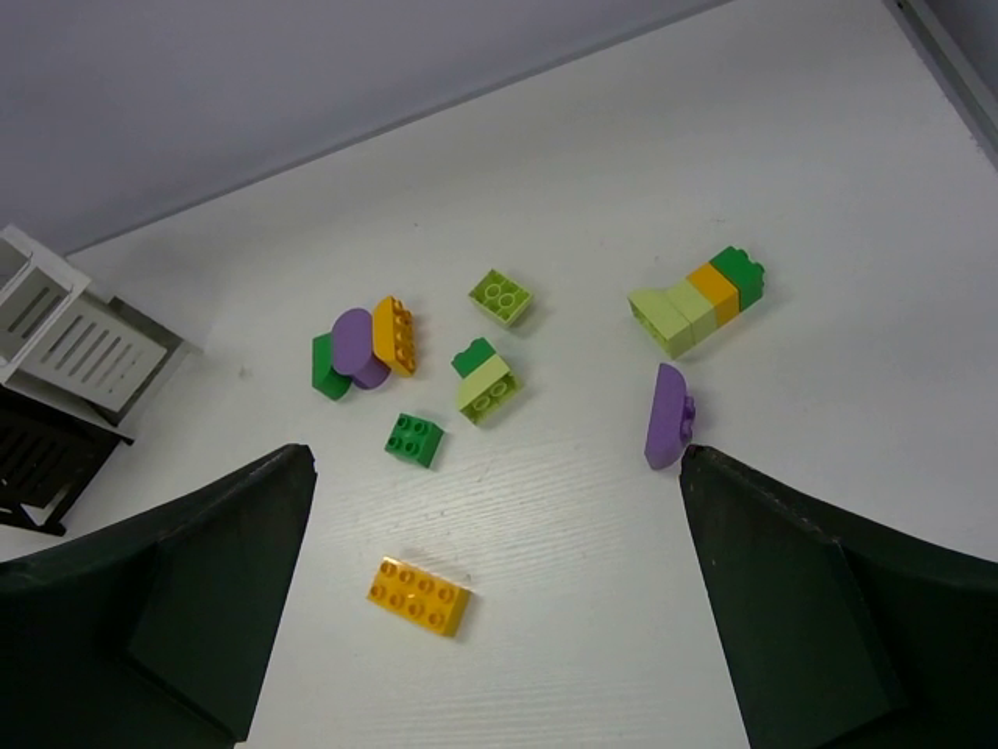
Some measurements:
the green lego located at <414, 440> horizontal side vs hand: left
the purple lego located at <674, 412> left-right offset from the jaws (cm): 11.0 right
the green lego located at <414, 440> ahead of fingertips along the gripper's pointing direction (cm): 17.7
approach-axis distance from the jaw tips to the purple lego located at <674, 412> (cm): 14.8
